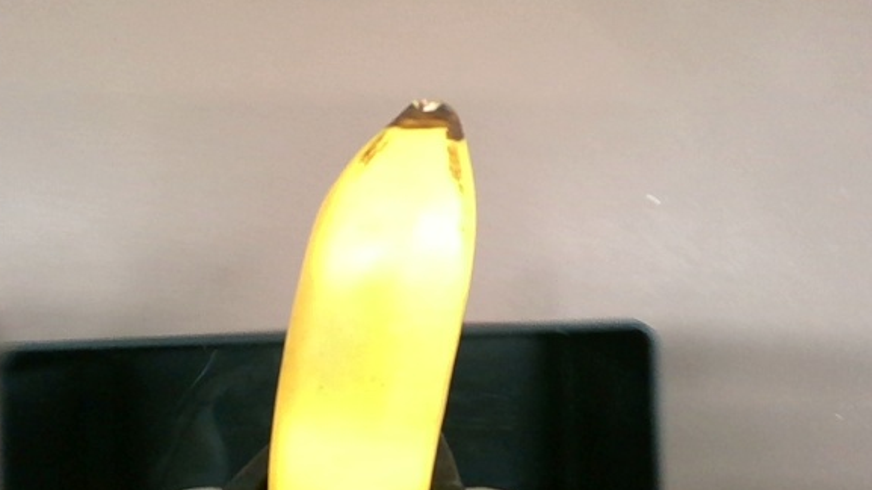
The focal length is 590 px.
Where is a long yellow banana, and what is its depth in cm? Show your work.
Location: (383, 286)
Opposite edges: (284, 348), (450, 375)
Size in the image = √((450 − 284)² + (375 − 348)²) = 168 px
Physical size ≈ 3.4 cm
Distance from the camera = focal length × physical size ÷ size in the image = 590 × 3.4 ÷ 168 = 11.9 cm
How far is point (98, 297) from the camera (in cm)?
36.3
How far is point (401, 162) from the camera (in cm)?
11.7
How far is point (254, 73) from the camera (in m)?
0.37
